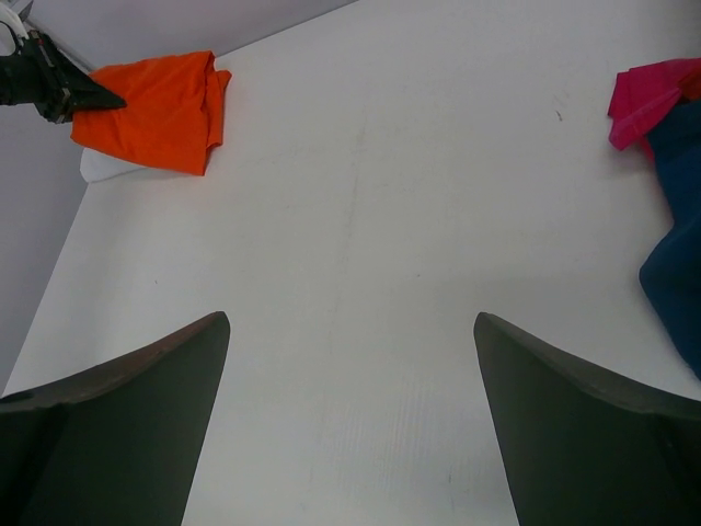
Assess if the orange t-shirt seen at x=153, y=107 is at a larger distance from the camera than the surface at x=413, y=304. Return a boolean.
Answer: True
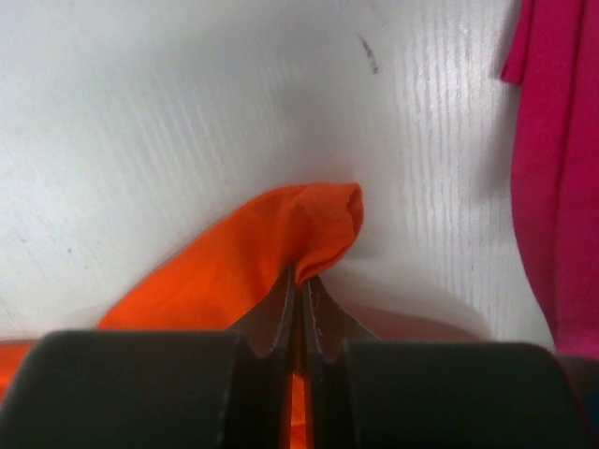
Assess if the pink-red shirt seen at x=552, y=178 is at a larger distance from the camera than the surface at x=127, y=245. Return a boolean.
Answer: False
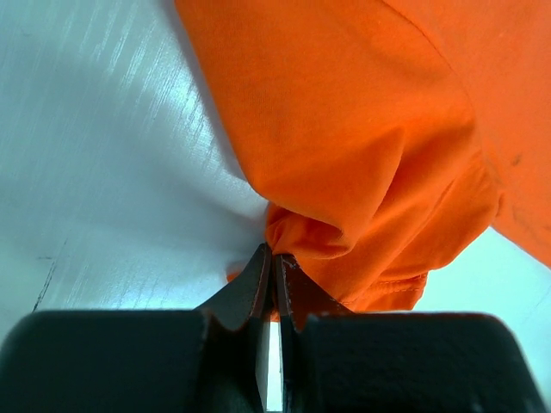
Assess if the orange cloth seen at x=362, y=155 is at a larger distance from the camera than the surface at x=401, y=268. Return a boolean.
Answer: False
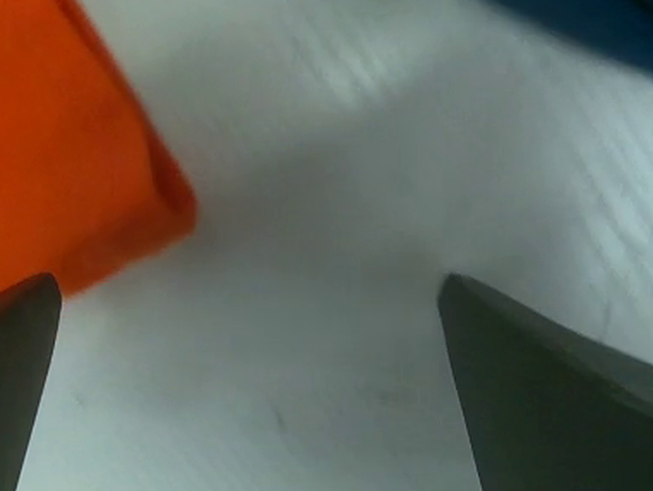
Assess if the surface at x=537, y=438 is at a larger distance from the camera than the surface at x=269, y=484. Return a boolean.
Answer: False
